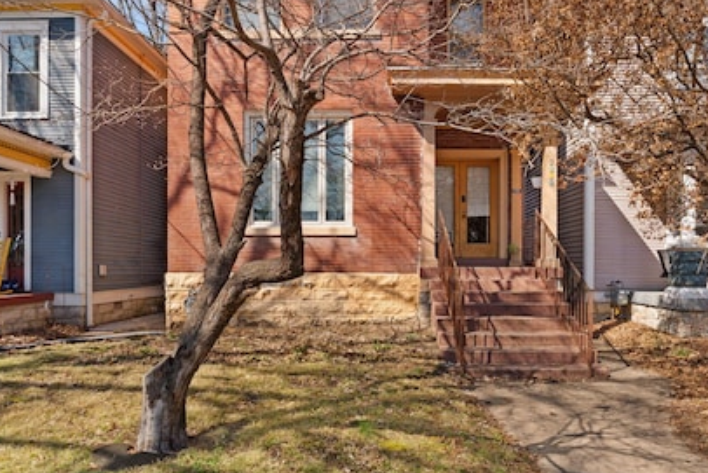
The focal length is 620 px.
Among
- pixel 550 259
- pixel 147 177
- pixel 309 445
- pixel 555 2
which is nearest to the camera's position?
pixel 309 445

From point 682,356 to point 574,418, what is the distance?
343cm

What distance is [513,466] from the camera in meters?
4.92

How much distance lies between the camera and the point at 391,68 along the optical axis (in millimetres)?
9273

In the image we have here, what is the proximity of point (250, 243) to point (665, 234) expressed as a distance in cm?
722

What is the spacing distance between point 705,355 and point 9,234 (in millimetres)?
11917

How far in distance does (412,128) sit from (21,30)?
24.2 ft

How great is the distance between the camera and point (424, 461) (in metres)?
4.88

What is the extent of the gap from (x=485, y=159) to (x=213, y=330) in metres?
8.61

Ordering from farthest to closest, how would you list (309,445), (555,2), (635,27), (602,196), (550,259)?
(602,196), (550,259), (555,2), (635,27), (309,445)

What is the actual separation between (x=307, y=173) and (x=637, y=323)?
20.6ft

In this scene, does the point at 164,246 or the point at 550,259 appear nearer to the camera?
the point at 550,259

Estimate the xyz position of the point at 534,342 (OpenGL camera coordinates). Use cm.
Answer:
(236, -138, -812)

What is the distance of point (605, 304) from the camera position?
36.5ft

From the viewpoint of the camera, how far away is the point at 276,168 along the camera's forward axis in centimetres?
1066

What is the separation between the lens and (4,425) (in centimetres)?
567

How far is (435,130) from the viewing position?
35.0 feet

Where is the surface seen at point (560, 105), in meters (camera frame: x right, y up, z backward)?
(2.47, 1.56, -7.21)

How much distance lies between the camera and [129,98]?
43.8 feet

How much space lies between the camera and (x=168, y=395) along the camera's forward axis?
16.4 ft

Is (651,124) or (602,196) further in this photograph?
(602,196)

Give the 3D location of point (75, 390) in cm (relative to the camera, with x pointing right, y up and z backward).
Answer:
(-280, -154, -664)
